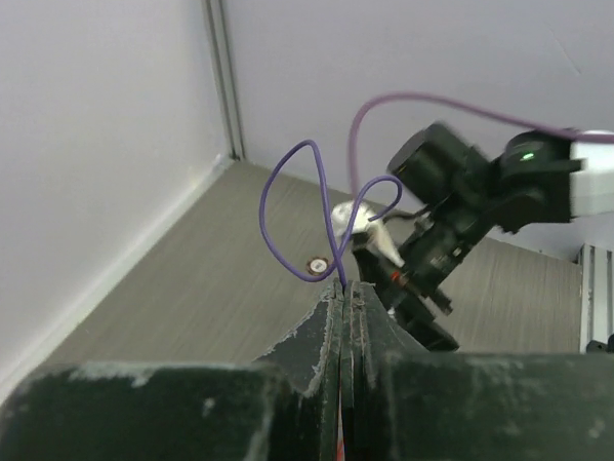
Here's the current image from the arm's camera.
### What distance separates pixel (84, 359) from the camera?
65.1 centimetres

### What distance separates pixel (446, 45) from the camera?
64.8 centimetres

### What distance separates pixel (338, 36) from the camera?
72.0 centimetres

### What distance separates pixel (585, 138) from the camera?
35.1 centimetres

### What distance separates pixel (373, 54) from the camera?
71.2 centimetres

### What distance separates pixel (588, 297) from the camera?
68.9 centimetres

